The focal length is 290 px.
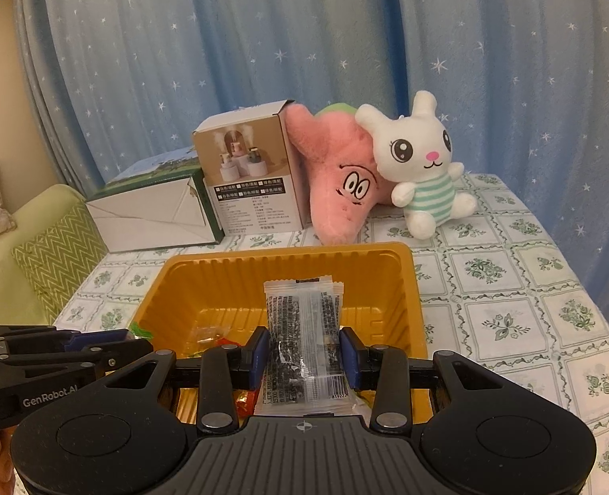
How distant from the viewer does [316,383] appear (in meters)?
0.121

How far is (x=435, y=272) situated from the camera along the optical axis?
1.073 ft

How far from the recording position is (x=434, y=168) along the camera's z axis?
34.4 centimetres

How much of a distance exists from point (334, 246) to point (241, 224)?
222mm

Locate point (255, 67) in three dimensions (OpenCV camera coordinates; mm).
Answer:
(-111, -413, 588)

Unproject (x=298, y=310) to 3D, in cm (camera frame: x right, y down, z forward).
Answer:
(-0.3, 3.1, 14.5)

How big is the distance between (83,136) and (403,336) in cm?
139.4

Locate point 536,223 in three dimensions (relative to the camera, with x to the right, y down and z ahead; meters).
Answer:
(0.357, -0.042, 0.357)

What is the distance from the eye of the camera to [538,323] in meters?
0.235

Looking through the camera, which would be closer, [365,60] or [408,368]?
[408,368]

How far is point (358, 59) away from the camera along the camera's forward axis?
45.4 centimetres

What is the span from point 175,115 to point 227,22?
30.6 centimetres

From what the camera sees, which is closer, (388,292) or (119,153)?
(388,292)

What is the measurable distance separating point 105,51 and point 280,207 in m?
0.907

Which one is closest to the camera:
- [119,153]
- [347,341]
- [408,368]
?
[408,368]

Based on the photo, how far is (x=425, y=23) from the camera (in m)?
0.379

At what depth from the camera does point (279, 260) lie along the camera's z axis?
0.972ft

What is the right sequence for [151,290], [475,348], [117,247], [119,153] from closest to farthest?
[475,348]
[151,290]
[117,247]
[119,153]

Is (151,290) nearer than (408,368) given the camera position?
No

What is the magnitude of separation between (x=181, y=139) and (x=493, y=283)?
0.828 meters

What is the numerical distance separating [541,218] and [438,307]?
52.0 cm

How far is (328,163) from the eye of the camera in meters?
0.401

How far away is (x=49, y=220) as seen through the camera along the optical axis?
2.943 ft
